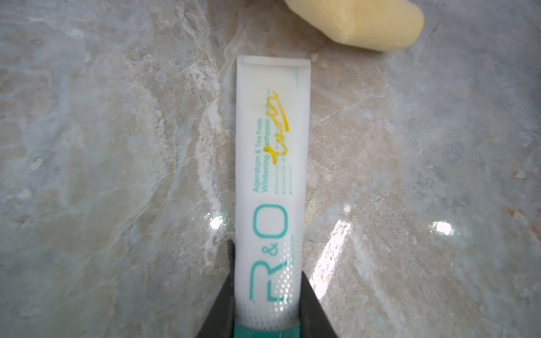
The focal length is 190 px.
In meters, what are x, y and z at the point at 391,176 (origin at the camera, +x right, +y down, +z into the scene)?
(0.081, 0.004, 0.124)

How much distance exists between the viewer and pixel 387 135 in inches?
5.19

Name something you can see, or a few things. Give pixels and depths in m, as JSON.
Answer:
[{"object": "yellow scribble", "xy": [278, 126], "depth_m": 0.102}, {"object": "toothpaste tube", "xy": [272, 175], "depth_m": 0.093}]

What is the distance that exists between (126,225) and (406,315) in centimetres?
15.9

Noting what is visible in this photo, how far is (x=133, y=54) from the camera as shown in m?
0.126

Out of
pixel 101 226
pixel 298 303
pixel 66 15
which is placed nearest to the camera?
pixel 298 303

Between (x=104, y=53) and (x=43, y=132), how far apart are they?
58 mm

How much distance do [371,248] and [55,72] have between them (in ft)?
0.715

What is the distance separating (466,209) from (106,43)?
26.0cm

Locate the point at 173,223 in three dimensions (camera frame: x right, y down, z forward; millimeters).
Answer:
(-51, 27, 103)

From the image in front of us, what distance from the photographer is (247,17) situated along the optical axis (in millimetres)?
144

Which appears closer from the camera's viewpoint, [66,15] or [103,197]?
[103,197]

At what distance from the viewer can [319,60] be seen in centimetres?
14.2

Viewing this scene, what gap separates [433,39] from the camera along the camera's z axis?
161mm

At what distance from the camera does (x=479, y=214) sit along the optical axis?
12.4 cm

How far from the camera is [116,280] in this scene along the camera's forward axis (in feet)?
0.308

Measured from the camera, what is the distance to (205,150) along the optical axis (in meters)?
0.115

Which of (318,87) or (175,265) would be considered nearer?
(175,265)
